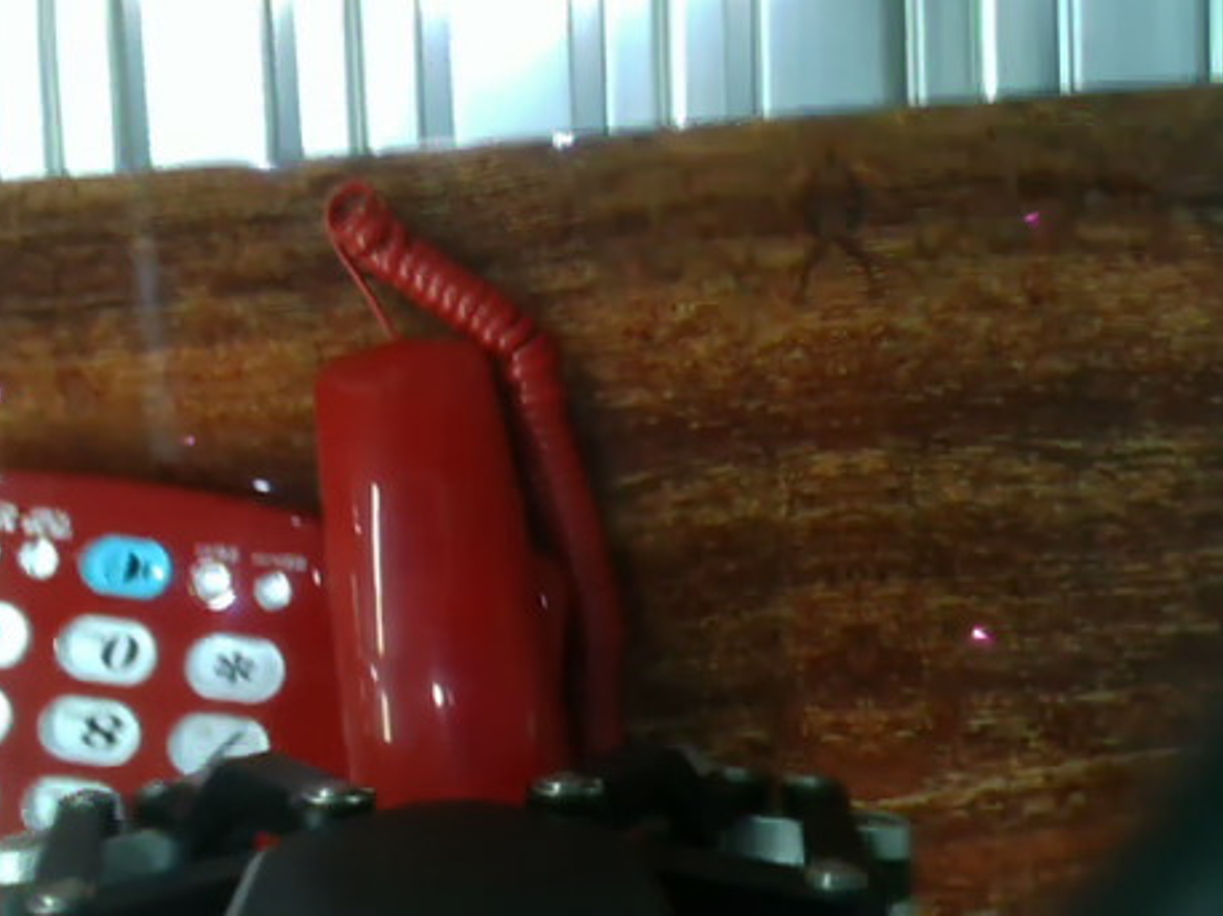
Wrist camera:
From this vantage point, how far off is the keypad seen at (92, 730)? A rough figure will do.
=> Roughly 28 centimeters from the viewpoint.
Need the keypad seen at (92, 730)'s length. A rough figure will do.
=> It's 2 centimeters long.
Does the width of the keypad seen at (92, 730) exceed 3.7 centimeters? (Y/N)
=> N.
